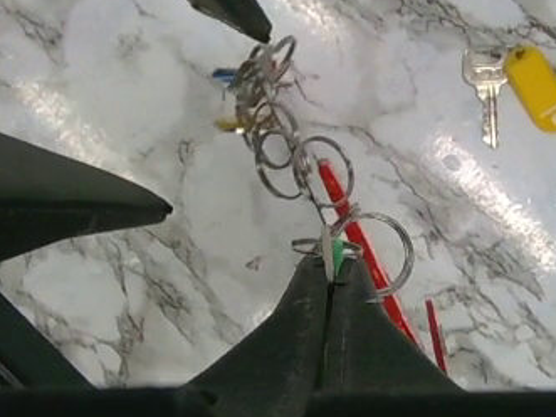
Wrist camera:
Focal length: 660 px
Question: What's the distance to the surface at <170, 330> from the camera position?
Answer: 36.3 centimeters

Question: How far off is the surface at <314, 293> from whoever took this picture?
Answer: 11.9 centimeters

Question: How far off is the surface at <165, 337> from whoever took this picture?
Answer: 36.3 centimeters

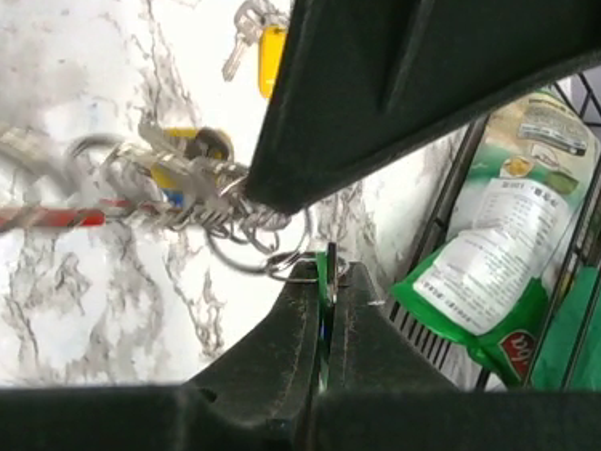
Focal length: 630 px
Question: What's the distance to the surface at <504, 92> from the camera position?
Answer: 11.8 centimeters

Question: How far off is the surface at <585, 384> from whoever took this picture?
Answer: 40.7 centimeters

Question: How far off is the surface at <542, 42> from whoever took this picture?
Answer: 11.6 centimeters

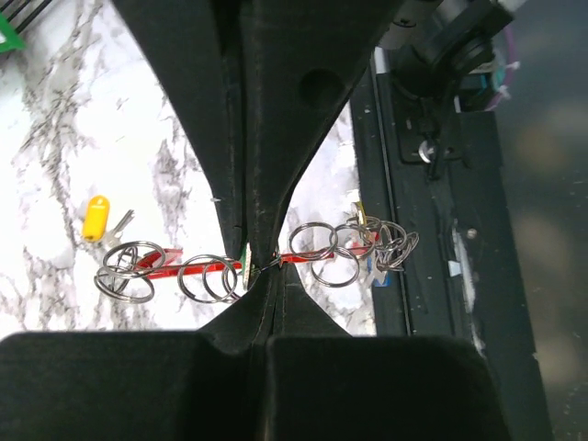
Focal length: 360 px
Question: What's the distance to the surface at <148, 309> from the camera position?
Answer: 36.2 centimeters

Question: How far off is the surface at <319, 85> from whoever took this picture?
Answer: 6.3 centimeters

Question: How far off is the surface at <469, 299> from whoever took this picture?
Answer: 37.1 centimeters

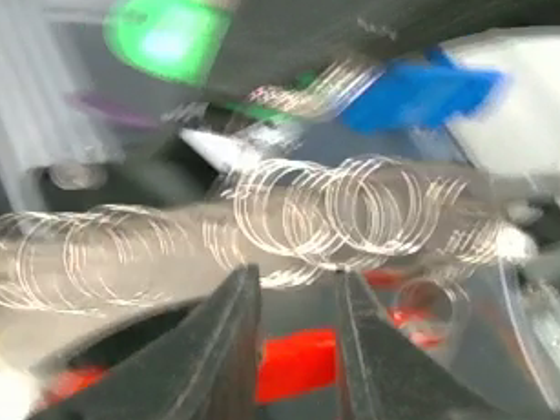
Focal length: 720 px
Question: What's the distance to the surface at <194, 382> from the camera position?
Answer: 9.0 centimeters

Question: How far off is the surface at <458, 75> from whoever took this picture?
Answer: 77.0 centimeters

Question: How far off is the surface at <438, 367> from whoever took this picture?
Answer: 9.1 centimeters

